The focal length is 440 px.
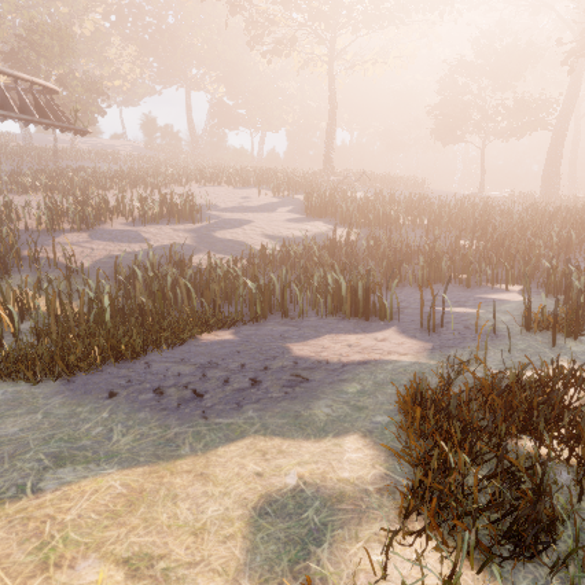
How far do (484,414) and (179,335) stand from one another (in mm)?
6080

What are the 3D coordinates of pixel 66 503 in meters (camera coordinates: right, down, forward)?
(-1.98, 1.87, 4.00)

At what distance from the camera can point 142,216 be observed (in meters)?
20.7

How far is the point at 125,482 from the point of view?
4.26 m

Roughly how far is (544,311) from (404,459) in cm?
614

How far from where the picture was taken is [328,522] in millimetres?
3575

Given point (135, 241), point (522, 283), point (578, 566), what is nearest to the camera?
point (578, 566)

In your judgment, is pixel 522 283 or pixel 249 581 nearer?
pixel 249 581

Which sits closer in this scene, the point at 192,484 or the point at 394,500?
the point at 394,500

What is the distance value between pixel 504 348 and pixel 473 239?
448 inches

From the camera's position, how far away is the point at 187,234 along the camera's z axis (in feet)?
62.2

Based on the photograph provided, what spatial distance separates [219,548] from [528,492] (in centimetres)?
241

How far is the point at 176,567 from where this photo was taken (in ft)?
10.5

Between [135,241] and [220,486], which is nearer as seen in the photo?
[220,486]

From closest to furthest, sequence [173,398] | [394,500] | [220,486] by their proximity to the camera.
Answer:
[394,500]
[220,486]
[173,398]

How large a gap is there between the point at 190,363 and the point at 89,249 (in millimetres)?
10479

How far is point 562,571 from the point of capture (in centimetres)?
295

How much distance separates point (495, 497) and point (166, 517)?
285 cm

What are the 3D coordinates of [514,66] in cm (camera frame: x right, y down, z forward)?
(1830, -1852, 3525)

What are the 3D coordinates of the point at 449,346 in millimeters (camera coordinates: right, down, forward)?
(2903, 1003, 7856)

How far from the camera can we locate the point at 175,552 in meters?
3.35

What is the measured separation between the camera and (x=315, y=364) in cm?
726

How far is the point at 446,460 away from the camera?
4197mm
